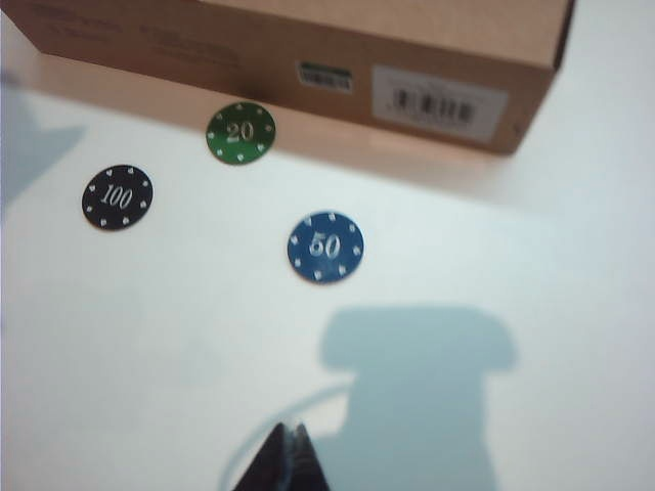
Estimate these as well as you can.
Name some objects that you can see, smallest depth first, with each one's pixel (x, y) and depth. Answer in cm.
1. brown cardboard box: [473, 73]; 19.2 cm
2. blue poker chip: [324, 247]; 23.3 cm
3. black poker chip: [117, 197]; 25.3 cm
4. green poker chip: [238, 133]; 25.8 cm

